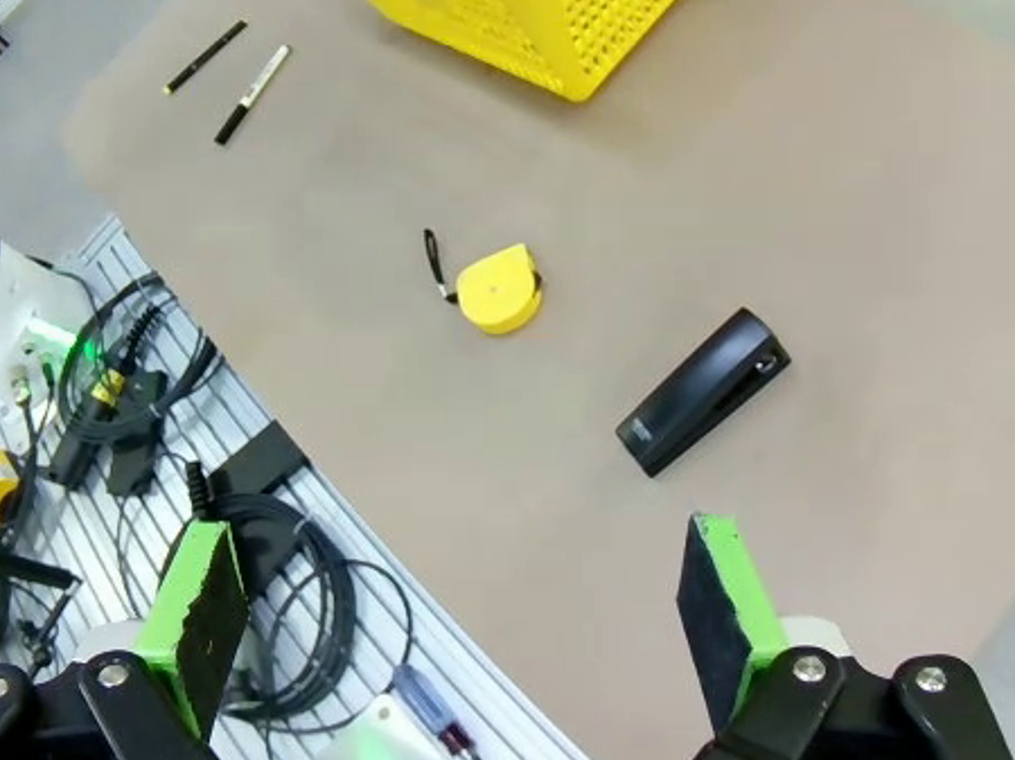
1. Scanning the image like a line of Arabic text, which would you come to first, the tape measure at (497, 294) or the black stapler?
the black stapler
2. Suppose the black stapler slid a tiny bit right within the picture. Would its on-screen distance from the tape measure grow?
yes
